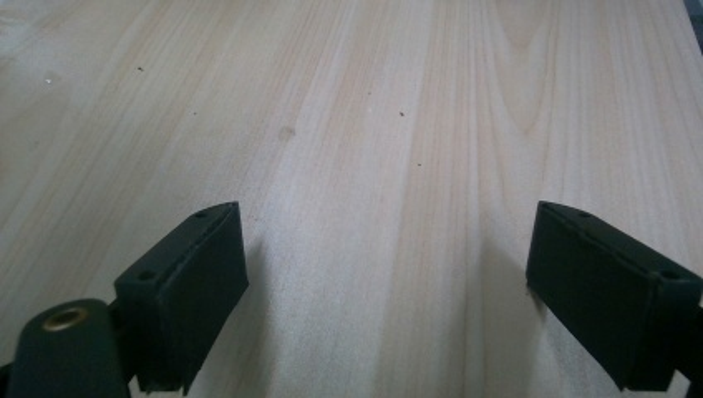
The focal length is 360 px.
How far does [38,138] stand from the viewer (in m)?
0.123

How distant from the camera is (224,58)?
0.464ft

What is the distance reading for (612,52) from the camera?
5.76 inches

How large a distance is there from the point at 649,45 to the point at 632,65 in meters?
0.016

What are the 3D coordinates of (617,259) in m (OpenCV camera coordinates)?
(0.048, 0.011, 0.065)

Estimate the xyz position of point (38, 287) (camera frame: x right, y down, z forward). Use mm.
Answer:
(-87, 25, 100)

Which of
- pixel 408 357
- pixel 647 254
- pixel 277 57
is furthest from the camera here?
pixel 277 57

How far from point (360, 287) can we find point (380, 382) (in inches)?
0.96

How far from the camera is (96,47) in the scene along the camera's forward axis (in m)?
0.144

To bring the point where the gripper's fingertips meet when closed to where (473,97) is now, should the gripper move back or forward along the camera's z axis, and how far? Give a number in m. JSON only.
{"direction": "forward", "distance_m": 0.021}

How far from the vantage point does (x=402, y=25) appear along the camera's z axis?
15.2 cm

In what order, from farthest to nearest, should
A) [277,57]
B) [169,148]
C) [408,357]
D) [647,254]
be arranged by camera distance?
[277,57] > [169,148] > [408,357] > [647,254]

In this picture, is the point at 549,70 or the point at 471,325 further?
the point at 549,70

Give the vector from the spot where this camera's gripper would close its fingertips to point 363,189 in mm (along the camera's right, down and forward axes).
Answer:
(-6, -10, 2)

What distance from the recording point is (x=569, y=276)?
0.077m

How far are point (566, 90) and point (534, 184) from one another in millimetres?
47

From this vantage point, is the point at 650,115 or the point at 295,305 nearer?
the point at 295,305

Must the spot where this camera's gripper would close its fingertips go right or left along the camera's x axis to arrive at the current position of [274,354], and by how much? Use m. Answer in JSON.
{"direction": "left", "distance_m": 0.030}

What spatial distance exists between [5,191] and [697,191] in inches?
8.76

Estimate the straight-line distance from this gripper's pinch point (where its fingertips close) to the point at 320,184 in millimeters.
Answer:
23

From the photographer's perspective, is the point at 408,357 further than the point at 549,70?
No

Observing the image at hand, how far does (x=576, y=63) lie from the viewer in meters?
0.143

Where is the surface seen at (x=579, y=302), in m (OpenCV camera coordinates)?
(0.047, 0.022, 0.074)

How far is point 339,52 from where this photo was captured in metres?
0.144

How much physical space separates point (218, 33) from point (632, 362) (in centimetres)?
16.7

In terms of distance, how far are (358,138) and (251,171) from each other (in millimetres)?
38

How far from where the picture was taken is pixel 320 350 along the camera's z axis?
93 mm
